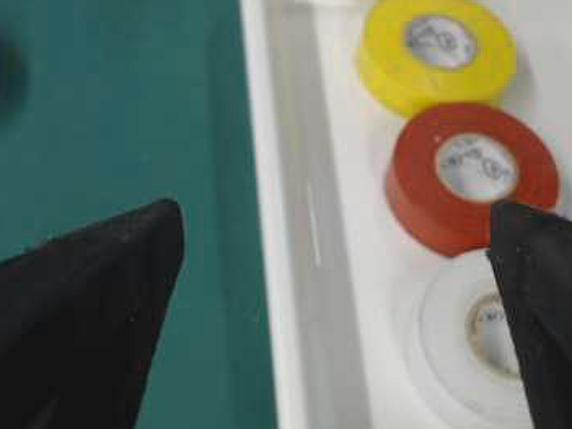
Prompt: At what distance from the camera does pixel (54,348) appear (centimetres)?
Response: Approximately 10.9 centimetres

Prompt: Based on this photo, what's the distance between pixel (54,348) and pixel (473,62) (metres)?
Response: Approximately 0.395 metres

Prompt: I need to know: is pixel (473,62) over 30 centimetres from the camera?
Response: Yes

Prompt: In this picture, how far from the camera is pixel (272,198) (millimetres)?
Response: Approximately 397 millimetres

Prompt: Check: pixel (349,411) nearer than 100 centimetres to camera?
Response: Yes

